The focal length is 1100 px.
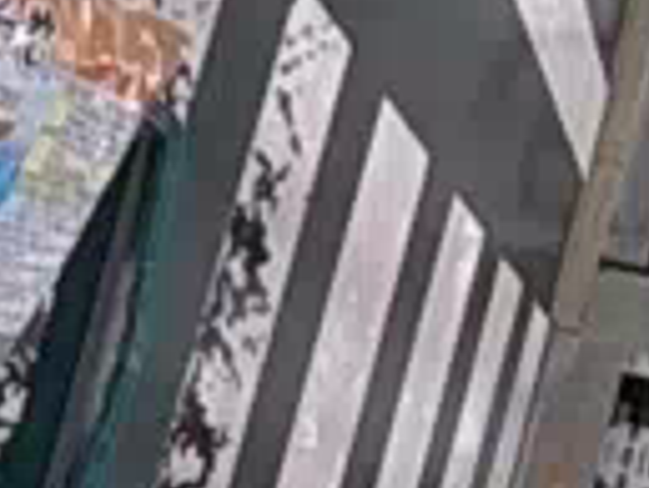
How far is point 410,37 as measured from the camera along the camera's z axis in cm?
346.9

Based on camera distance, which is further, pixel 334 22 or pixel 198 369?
pixel 334 22

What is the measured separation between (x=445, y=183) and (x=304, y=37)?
4.684 feet

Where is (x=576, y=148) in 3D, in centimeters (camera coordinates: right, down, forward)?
(125.2, -48.6, 605.8)

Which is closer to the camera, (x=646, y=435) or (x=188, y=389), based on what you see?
(x=188, y=389)

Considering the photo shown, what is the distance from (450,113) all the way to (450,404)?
135.2 cm

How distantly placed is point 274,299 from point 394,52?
929mm

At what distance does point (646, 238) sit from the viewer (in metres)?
7.081

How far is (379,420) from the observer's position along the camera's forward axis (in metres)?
3.892

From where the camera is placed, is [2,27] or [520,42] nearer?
[2,27]

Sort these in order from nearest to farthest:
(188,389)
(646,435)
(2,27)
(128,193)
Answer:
(2,27) → (128,193) → (188,389) → (646,435)

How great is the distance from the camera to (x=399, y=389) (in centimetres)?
403.0

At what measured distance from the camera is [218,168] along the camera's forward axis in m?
2.454

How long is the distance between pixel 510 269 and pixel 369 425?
1680 millimetres

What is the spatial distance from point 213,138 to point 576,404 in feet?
17.038

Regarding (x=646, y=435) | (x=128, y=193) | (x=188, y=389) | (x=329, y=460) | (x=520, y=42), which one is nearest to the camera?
(x=128, y=193)

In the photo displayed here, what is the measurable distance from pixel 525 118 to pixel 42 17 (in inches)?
187.65

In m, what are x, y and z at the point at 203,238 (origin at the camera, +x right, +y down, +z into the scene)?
(-0.277, -0.011, 2.458)

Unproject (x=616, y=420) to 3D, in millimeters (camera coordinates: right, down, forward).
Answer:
(2177, 1373, 8968)

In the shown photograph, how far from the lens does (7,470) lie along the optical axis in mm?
454

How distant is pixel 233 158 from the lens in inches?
98.91

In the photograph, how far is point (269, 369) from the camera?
2929 mm

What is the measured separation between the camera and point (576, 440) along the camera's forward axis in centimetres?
729.9
